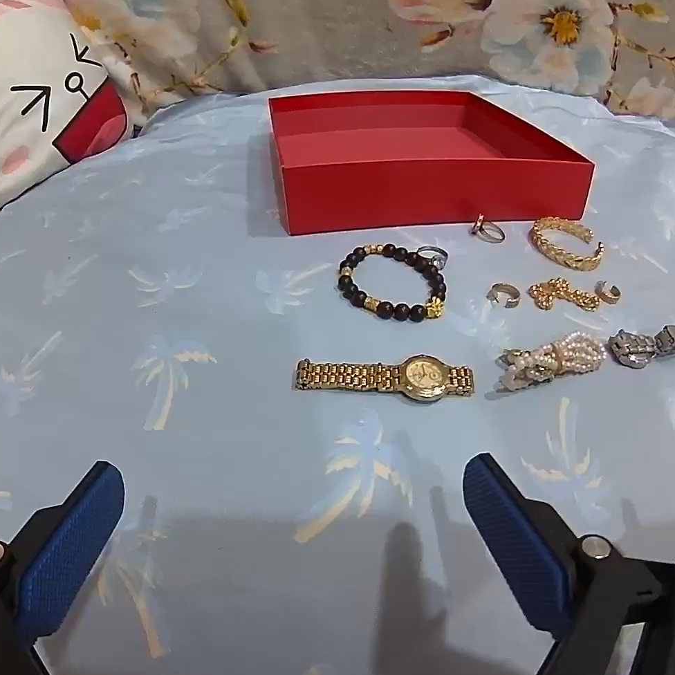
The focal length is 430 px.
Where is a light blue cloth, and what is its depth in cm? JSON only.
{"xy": [295, 610], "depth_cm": 11.3}
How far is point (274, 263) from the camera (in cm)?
25.4
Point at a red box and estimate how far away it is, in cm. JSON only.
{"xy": [437, 176], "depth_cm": 25.2}
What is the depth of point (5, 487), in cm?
14.8
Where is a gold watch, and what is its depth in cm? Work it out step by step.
Position in the image: (422, 379)
Edge pixels: (296, 378), (472, 378)
Apparent size = 472 − 296 = 176 px
Physical size ≈ 7.6 cm
Depth = focal length × physical size ÷ apparent size = 430 × 7.6 ÷ 176 = 18.6 cm
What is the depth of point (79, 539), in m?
0.082
